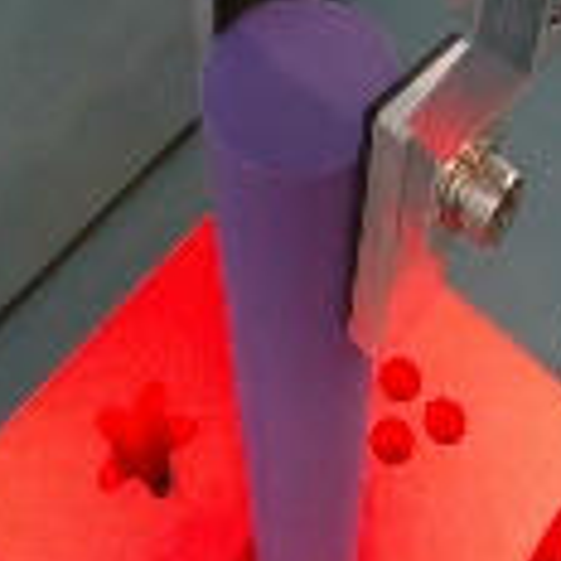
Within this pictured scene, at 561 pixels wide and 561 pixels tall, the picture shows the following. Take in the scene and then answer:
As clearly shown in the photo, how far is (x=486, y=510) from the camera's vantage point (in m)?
0.252

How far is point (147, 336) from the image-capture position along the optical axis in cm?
29.0

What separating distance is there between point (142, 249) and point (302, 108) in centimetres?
25.8

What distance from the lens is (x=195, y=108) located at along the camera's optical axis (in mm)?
411

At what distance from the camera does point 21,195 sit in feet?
1.181

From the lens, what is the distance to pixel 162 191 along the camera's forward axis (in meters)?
0.396

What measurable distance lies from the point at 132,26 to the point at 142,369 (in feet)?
0.542

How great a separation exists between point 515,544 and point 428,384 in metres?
0.053

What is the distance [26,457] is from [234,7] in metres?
0.171

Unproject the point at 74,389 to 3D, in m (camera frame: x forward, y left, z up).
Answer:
(0.280, 0.077, -0.031)

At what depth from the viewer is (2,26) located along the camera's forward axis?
358 mm

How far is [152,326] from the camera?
0.962ft

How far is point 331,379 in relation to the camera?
15.6cm

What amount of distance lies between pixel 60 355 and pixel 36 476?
0.091 m

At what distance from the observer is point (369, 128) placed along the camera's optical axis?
0.410 ft

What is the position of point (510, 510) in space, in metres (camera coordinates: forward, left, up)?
(0.252, -0.077, -0.058)

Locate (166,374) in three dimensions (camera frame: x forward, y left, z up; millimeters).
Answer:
(282, 43, -27)

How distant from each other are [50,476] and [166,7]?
0.213m
